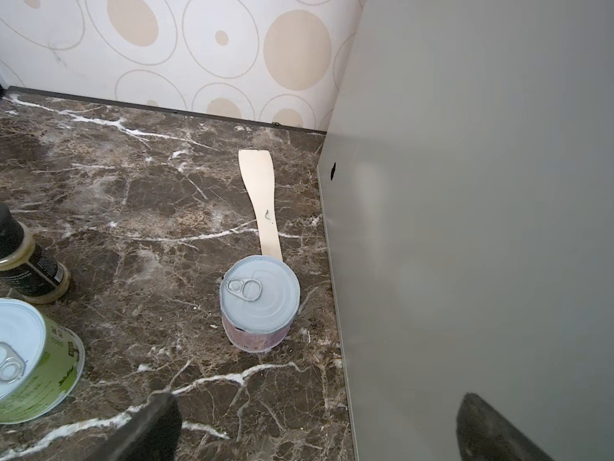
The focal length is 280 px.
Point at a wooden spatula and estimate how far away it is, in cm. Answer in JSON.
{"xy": [253, 159], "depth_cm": 42.7}
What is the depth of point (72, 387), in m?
0.242
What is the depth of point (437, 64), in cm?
17.1
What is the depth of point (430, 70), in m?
0.176
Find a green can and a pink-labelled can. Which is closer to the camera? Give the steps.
Green can: at (2, 361), depth ≈ 19.5 cm
Pink-labelled can: at (258, 291), depth ≈ 26.5 cm
Comparison: 19.5 < 26.5
Answer: green can
